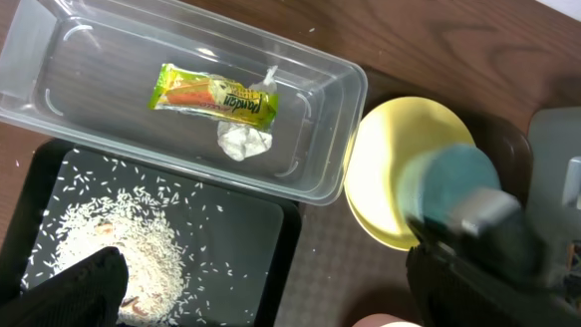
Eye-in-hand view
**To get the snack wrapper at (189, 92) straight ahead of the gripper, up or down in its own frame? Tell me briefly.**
The gripper should go down.

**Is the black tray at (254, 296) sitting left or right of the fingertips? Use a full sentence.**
To grasp the black tray, the jaws have to slide left.

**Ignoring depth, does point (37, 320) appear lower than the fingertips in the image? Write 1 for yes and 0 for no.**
1.

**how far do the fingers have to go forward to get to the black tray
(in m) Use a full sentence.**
The along-axis distance from the fingertips to the black tray works out to 0.189 meters.

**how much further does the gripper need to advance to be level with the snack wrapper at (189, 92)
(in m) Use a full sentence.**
Along where the gripper points, the separation between its tips and the snack wrapper at (189, 92) is 0.260 meters.

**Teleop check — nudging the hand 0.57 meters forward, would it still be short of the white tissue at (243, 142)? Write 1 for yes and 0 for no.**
0

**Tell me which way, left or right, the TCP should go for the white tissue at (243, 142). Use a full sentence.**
With respect to the fingers, the white tissue at (243, 142) is located on the left.

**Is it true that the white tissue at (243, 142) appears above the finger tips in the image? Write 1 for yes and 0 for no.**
1.

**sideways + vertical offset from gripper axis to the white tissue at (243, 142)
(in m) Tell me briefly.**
Go 0.021 meters to the left and 0.072 meters down.

